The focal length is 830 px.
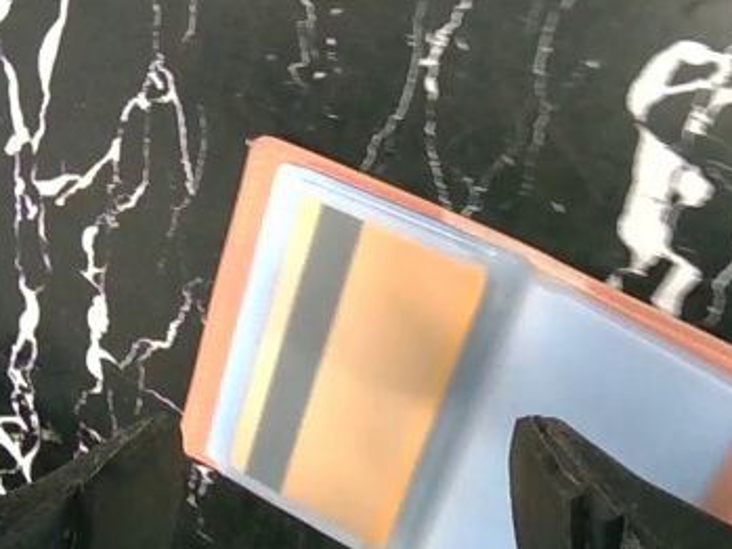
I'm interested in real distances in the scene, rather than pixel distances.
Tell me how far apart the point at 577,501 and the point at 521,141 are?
12.1 centimetres

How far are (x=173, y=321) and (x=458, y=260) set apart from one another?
10.6 centimetres

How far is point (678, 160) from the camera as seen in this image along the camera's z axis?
185 mm

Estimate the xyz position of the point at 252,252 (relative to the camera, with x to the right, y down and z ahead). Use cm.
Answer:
(-3.1, -0.6, 23.3)

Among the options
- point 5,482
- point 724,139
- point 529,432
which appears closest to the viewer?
point 529,432

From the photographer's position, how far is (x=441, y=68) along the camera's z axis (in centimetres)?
20.9

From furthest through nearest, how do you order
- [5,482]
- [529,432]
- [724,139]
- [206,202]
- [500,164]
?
[5,482] → [206,202] → [500,164] → [724,139] → [529,432]

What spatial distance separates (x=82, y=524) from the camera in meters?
0.096

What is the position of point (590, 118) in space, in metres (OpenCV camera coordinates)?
(0.052, -0.036, 0.193)

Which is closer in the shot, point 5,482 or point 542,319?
point 542,319

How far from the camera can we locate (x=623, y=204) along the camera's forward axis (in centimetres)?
19.2

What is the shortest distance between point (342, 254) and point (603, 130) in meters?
0.072

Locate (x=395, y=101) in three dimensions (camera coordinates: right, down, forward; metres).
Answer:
(0.008, -0.044, 0.216)

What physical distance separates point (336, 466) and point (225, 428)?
3.9 centimetres

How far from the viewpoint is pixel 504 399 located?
20.3 cm

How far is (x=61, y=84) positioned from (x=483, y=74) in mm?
143

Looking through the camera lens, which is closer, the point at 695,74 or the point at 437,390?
the point at 695,74

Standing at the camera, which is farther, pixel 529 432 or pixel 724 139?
pixel 724 139

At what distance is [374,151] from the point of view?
22.1 cm

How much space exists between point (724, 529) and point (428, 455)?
0.131 metres

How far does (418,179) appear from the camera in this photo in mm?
217

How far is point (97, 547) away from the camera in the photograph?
0.331ft

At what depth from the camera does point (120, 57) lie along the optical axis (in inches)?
10.17
